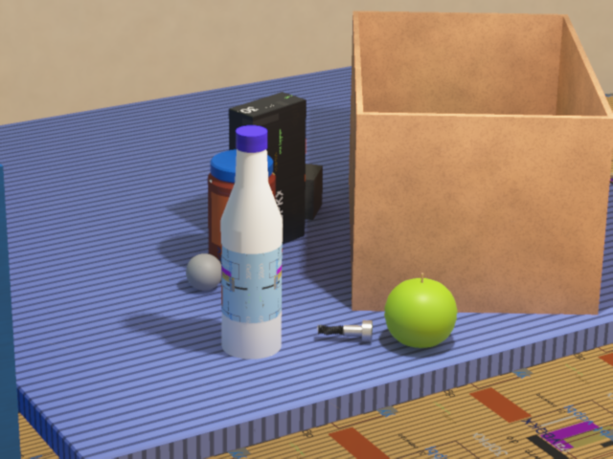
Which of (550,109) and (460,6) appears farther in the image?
(460,6)

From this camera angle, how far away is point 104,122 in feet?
7.696

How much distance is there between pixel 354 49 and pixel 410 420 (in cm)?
115.3

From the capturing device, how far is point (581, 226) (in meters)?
1.770

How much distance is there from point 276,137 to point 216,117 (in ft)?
1.564

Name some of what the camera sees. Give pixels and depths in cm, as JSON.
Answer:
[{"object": "bottle", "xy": [251, 255], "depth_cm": 166.2}]

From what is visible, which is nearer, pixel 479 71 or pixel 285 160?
pixel 285 160

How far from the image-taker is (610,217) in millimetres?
2057

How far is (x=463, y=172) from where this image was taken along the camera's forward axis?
5.738ft

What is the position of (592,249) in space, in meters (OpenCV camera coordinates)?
(0.297, 0.020, 1.780)

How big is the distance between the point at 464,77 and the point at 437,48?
0.051 m

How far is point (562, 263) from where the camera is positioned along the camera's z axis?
1.787 meters

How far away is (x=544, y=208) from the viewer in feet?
5.785

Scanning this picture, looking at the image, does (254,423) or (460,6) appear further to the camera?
(460,6)

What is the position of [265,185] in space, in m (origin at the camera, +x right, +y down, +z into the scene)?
(-0.039, -0.043, 1.658)

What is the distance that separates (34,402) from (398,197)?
42.8 centimetres

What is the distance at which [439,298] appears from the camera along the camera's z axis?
1.703 metres

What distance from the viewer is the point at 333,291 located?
1.856 m
